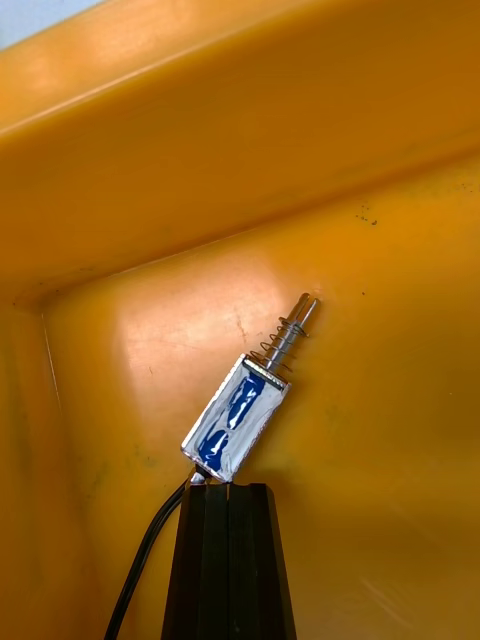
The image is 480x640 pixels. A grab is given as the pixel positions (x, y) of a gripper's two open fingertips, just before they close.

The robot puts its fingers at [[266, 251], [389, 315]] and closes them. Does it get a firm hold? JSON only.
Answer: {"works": false, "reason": "slips"}

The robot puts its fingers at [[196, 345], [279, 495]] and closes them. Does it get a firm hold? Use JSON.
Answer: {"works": true}

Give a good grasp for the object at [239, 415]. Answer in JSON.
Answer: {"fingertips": [[199, 354], [312, 433]]}

